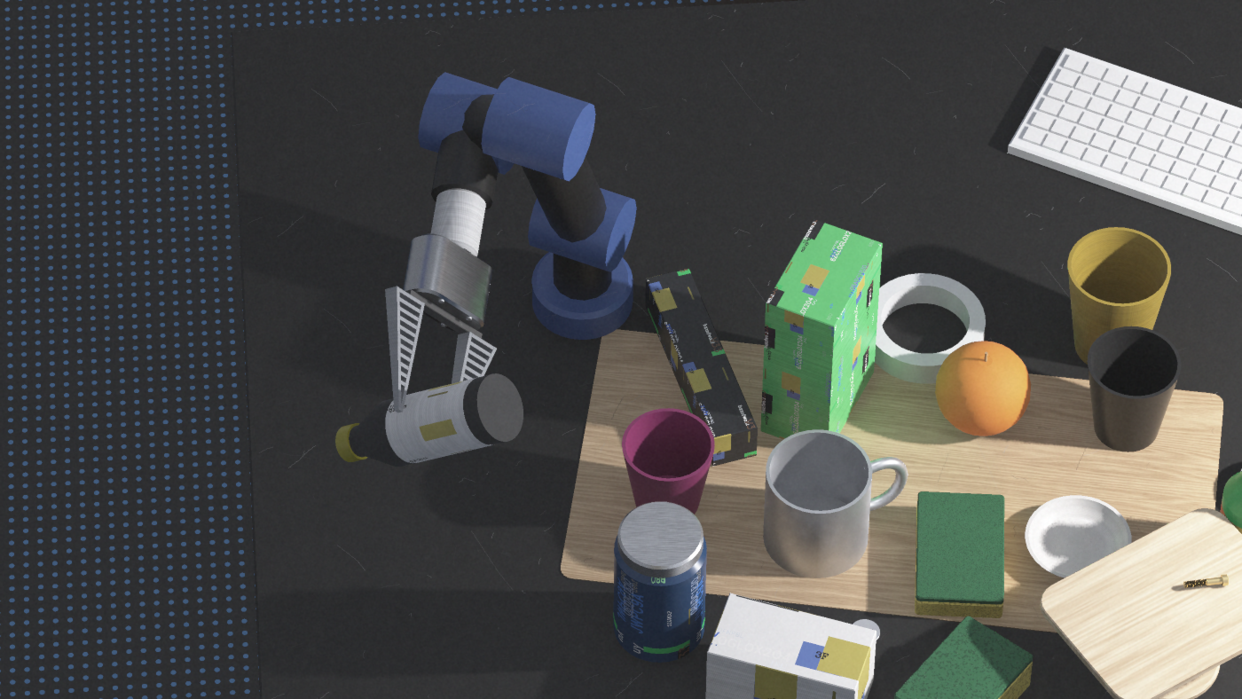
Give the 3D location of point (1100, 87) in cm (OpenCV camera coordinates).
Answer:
(42.7, -23.4, 473.8)

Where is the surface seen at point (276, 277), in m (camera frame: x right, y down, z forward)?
(-0.299, -0.063, 4.616)

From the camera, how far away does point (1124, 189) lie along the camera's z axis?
467.4 cm

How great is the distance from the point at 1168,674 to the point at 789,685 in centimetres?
30.4

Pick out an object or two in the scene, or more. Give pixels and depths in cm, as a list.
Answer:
- bolt [1207, 582]: 430.6 cm

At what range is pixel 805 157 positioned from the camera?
4.707m

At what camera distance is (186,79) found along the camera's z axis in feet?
19.179

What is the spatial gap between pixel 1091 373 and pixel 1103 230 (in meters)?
0.146

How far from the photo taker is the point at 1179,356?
14.605 ft

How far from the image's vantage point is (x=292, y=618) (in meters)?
4.384

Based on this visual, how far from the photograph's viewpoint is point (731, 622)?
429.6cm

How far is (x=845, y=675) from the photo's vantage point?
426.3cm

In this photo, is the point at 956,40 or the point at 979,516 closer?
the point at 979,516

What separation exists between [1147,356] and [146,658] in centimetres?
129.9

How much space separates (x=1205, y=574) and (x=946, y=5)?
2.390 ft

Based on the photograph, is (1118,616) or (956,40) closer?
(1118,616)

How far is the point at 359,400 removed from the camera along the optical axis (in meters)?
4.530
